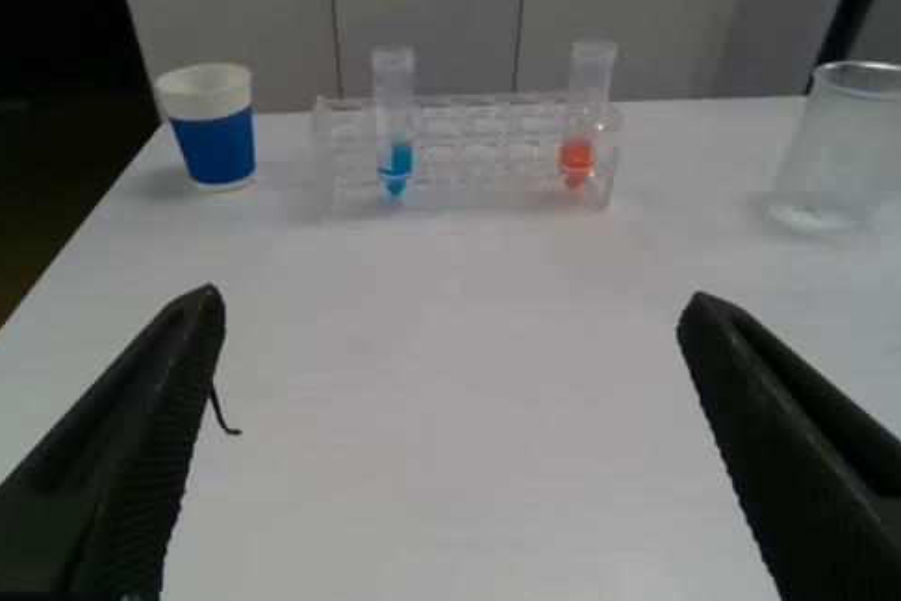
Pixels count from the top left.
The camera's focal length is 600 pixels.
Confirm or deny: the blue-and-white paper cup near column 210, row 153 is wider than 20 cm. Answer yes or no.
No
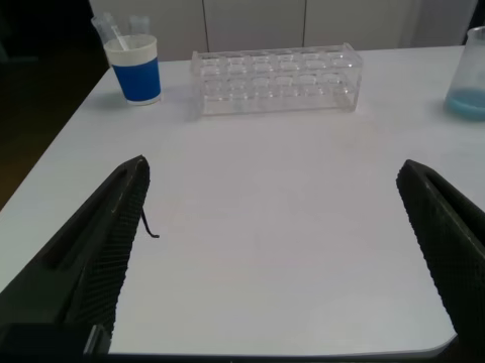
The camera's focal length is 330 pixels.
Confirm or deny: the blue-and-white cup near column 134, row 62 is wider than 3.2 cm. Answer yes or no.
Yes
